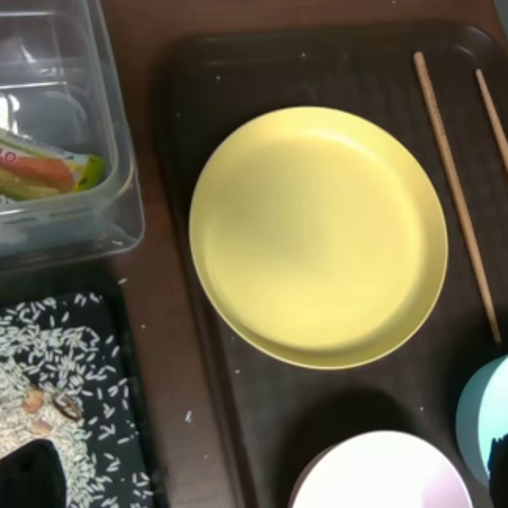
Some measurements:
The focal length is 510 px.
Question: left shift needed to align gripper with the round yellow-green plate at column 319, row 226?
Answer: No.

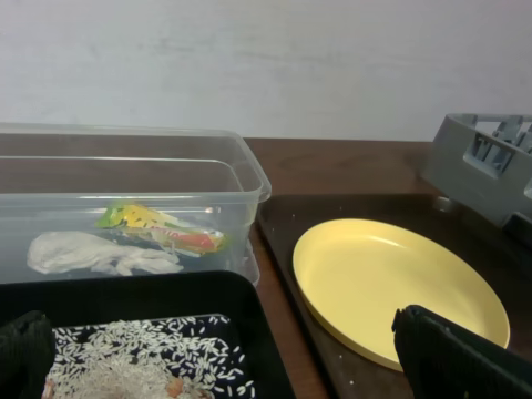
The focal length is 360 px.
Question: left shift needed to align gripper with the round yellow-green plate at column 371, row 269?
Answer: No.

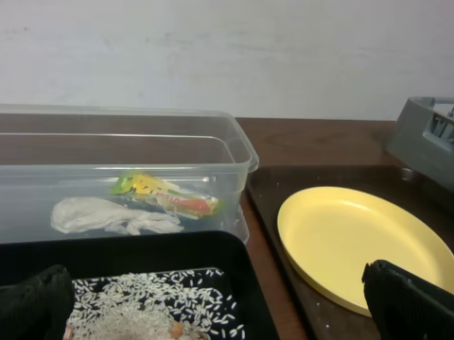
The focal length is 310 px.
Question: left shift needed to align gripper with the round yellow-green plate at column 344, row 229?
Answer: No.

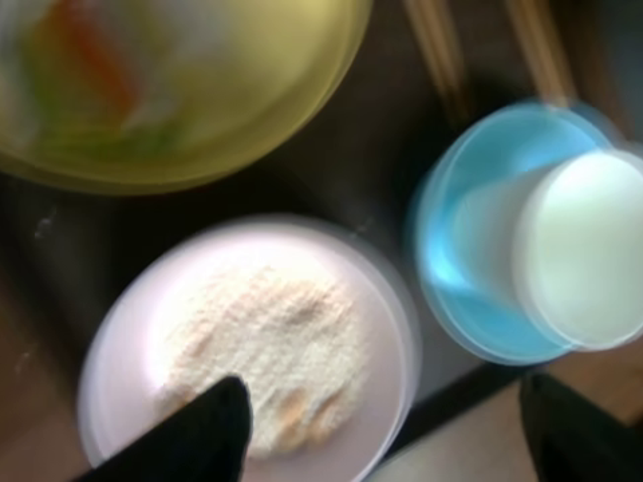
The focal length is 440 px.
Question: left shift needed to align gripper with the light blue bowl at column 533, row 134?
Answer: No.

